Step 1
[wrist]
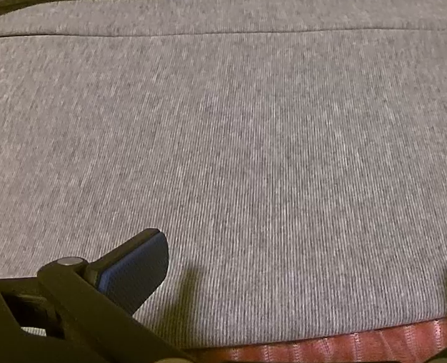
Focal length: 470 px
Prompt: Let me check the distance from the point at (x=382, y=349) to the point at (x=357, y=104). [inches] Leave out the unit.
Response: 4.5

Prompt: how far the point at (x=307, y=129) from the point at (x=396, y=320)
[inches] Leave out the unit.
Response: 3.6

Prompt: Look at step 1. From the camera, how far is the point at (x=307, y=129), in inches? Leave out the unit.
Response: 7.7

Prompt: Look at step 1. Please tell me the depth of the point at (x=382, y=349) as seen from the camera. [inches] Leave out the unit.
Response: 5.3

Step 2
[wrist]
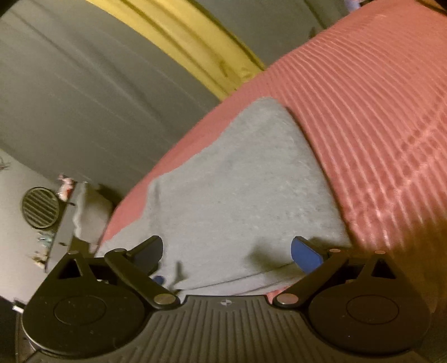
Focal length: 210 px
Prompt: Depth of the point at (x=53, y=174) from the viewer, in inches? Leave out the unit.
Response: 57.0

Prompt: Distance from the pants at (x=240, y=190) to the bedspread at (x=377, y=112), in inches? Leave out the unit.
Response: 7.8

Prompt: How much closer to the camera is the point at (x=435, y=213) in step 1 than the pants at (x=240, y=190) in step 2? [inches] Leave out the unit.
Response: 3.7

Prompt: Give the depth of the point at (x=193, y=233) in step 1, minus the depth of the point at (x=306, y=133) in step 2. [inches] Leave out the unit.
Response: -3.2

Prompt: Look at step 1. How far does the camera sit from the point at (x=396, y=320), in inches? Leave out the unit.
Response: 5.5

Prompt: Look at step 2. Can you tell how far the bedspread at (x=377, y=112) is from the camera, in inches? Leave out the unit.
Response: 7.1

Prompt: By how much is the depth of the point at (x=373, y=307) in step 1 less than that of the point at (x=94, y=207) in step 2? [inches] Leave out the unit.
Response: 48.0

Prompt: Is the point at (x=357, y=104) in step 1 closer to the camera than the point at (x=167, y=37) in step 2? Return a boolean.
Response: true

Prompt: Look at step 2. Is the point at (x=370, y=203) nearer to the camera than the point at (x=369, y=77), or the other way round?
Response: point at (x=370, y=203)

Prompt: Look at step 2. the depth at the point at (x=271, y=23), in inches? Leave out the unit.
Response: 34.7

